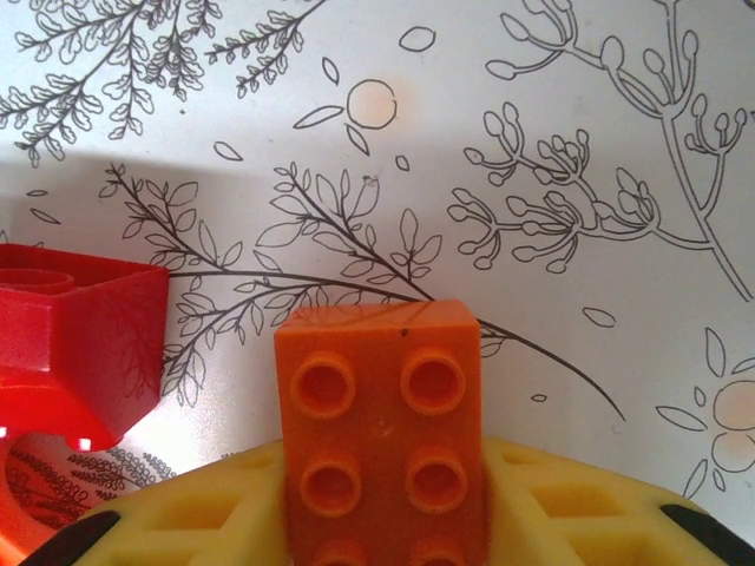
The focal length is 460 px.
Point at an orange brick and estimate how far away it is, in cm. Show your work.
Location: (383, 425)
Opposite edges: (283, 442), (481, 431)
Size in pixels = √((481 − 283)² + (442 − 431)²) = 198 px
Real size ≈ 3.2 cm
Depth = focal length × real size ÷ size in pixels = 460 × 3.2 ÷ 198 = 7.4 cm
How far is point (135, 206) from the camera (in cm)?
8.7
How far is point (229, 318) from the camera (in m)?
0.09
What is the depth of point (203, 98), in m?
0.08
